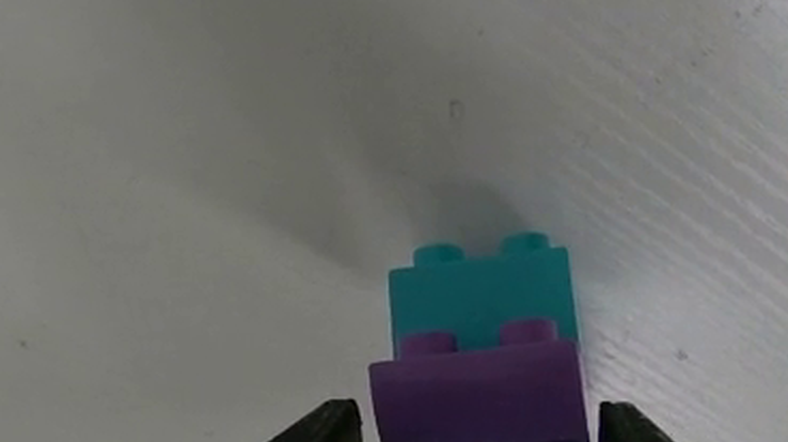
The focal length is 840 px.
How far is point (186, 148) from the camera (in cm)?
16.1
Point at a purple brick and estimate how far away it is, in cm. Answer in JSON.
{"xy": [483, 423], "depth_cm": 12.5}
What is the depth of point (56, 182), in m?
0.166
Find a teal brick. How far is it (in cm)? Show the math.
Location: (479, 291)
Edge pixels: (390, 302), (571, 284)
Size in pixels = sqrt((571 - 390)^2 + (302 - 284)^2) = 182 px
Physical size ≈ 3.1 cm
Depth = focal length * physical size / size in pixels = 840 * 3.1 / 182 = 14.3 cm
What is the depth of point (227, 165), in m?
0.163
